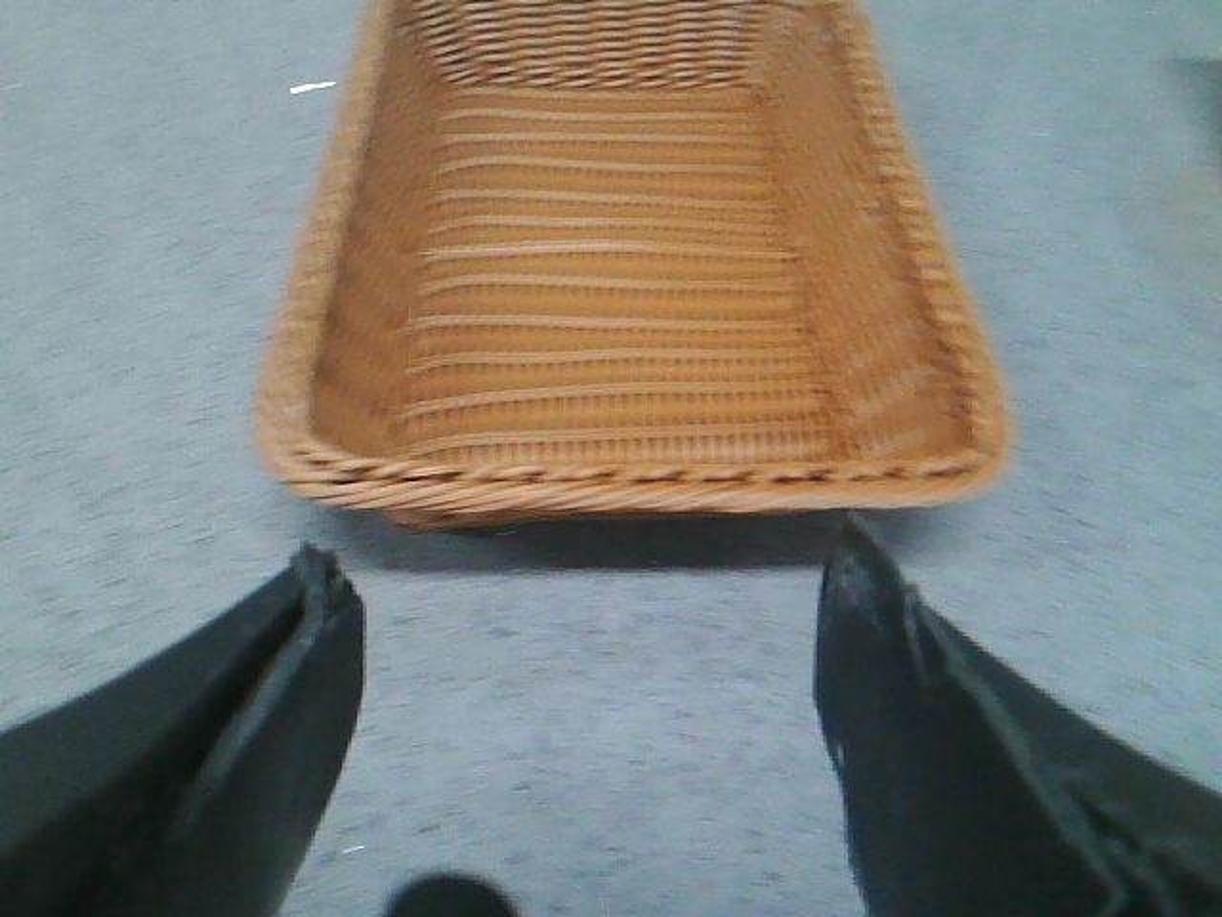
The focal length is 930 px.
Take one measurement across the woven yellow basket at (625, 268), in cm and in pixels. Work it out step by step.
Real size: about 23.9 cm
Opposite edges: (296, 263), (951, 263)
Size in pixels = 951 - 296 = 655 px
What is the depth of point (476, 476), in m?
0.275
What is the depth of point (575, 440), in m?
0.355
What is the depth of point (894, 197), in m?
0.379
